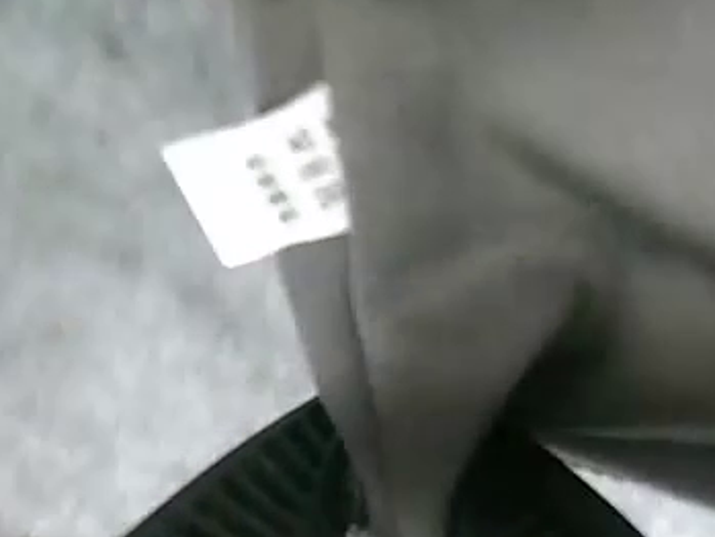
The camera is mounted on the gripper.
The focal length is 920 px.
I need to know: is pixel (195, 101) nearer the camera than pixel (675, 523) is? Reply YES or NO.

YES

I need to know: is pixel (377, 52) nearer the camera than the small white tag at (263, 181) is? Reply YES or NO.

YES

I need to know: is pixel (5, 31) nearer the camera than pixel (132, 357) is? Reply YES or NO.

YES

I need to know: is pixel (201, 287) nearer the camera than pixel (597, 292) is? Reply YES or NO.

NO

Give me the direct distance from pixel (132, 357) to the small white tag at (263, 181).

1.8 inches

